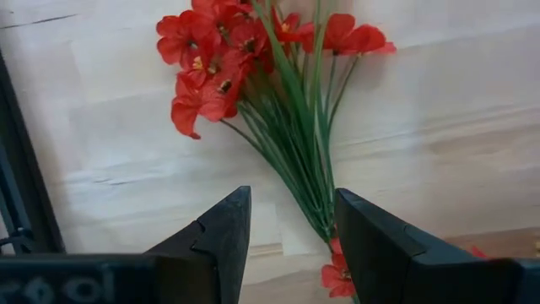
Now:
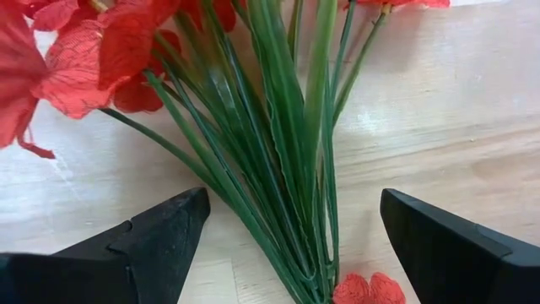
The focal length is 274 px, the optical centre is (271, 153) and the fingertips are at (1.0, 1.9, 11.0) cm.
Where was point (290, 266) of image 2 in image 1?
[307, 203]
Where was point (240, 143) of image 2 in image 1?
[279, 134]
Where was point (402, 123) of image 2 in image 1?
[377, 120]
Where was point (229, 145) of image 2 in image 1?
[273, 135]
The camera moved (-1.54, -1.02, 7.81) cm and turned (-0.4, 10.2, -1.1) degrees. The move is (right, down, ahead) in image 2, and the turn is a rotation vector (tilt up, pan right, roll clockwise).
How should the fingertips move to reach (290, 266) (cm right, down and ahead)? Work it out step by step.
Same point in image 1: (307, 203)
Lens distortion: small
With the camera's turn undone = (307, 203) rotated by (0.4, -10.2, 1.1) degrees = (257, 201)
Disparity in y = 201 − 266 = -65 px
Pixels from centre = 201 − 153 = 48 px
Depth = (focal length × move down − pixels from centre × move ahead) ÷ disparity = (274 × (-1.02) − 48 × 7.81) ÷ (-65) = (-279.48 − 374.88) ÷ (-65) = -654.36 ÷ (-65) = 10.1 cm
Right of the camera = (x − centre x) × depth ÷ focal length = (290 − 271) × 10.1 ÷ 274 = 0.7 cm
Down from the camera = (y − centre y) × depth ÷ focal length = (266 − 153) × 10.1 ÷ 274 = 4.2 cm
Offset = (right, down, depth) − fingertips = (0.7, 4.2, 10.1) − (1.0, 1.9, 11.0) = (-0.3, 2.3, -0.9) cm
Between the fingers? no
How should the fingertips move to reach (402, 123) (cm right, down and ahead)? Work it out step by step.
Same point in image 1: (377, 120)
Lens distortion: small
With the camera's turn undone = (377, 120) rotated by (0.4, -10.2, 1.1) degrees = (325, 121)
Disparity in x = 325 − 402 = -77 px
Pixels from centre = 325 − 271 = 54 px
Depth = (focal length × move right − pixels from centre × move ahead) ÷ disparity = (274 × (-1.54) − 54 × 7.81) ÷ (-77) = (-421.96 − 421.74) ÷ (-77) = -843.7 ÷ (-77) = 11.0 cm
Right of the camera = (x − centre x) × depth ÷ focal length = (402 − 271) × 11.0 ÷ 274 = 5.3 cm
Down from the camera = (y − centre y) × depth ÷ focal length = (123 − 153) × 11.0 ÷ 274 = -1.2 cm
Offset = (right, down, depth) − fingertips = (5.3, -1.2, 11.0) − (1.0, 1.9, 11.0) = (4.3, -3.1, 0.0) cm
Between the fingers? no
